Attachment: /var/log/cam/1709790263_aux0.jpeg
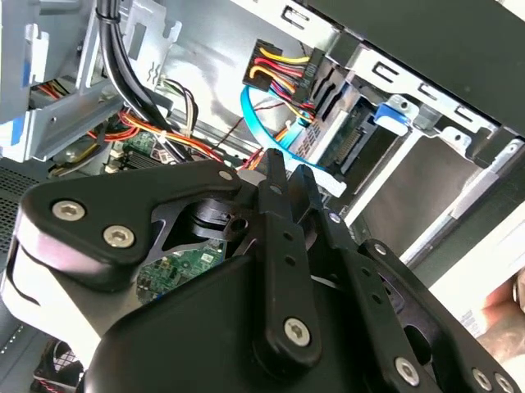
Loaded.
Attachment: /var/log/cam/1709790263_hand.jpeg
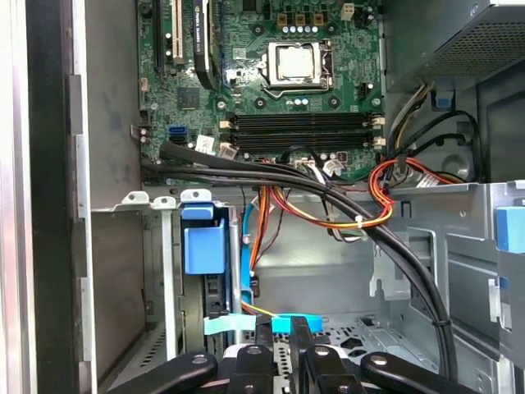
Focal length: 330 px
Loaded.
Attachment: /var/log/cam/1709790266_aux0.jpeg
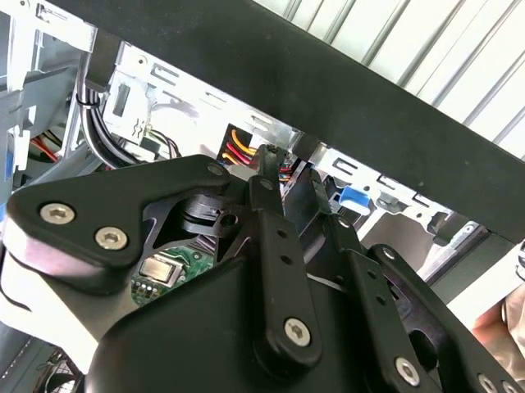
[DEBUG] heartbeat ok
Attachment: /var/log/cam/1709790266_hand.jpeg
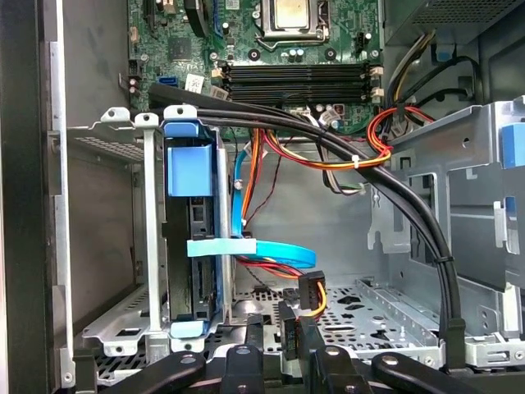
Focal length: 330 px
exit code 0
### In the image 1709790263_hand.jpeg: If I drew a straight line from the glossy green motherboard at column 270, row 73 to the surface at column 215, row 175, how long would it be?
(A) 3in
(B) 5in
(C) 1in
(B)

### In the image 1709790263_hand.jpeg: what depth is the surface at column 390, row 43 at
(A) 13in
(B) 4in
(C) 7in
(A)

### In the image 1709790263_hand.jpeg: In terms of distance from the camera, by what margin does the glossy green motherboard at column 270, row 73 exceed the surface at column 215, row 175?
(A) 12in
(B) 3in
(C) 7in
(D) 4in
(B)

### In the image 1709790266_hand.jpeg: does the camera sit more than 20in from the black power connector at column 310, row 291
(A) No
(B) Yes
(A)

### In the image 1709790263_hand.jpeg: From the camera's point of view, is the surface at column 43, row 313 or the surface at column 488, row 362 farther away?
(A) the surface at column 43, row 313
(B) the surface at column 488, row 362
(B)

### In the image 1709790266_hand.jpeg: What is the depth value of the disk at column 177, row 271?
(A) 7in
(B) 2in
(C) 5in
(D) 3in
(A)

